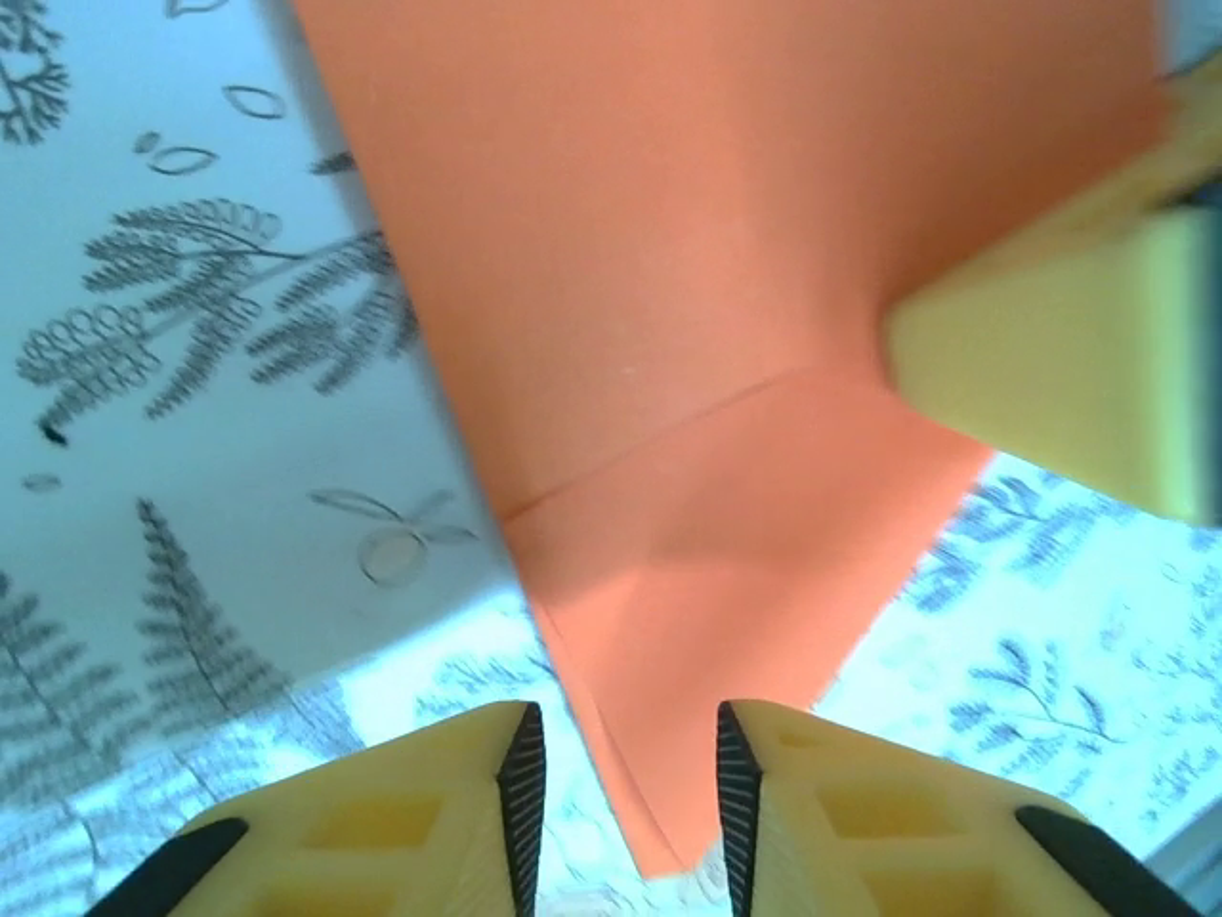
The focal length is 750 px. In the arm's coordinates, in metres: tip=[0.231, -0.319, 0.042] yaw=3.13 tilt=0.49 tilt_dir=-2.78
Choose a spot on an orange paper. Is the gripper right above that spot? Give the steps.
Orange paper: pixel (655, 211)
Where the gripper would land: (551, 636)
Error right in the image: about 0.017 m
Error up in the image: about 0.064 m
Image right, in the arm's axes = (cos(yaw), sin(yaw)) = (cos(3.13), sin(3.13)) = (-1.000, 0.012)
Image up, in the arm's axes = (-sin(yaw), cos(yaw)) = (-0.012, -1.000)
Move = error right * image right + error up * image up = 0.017 * (-1.000, 0.012) + 0.064 * (-0.012, -1.000) = (-0.018, -0.064) m
Goal = tip + move = (0.231, -0.319) + (-0.018, -0.064) = (0.213, -0.383) m
Distance to move = sqrt((-0.018)^2 + (-0.064)^2) = 0.066 m
Lined up (within 0.02 m)? 0.066 >= 0.02, so no
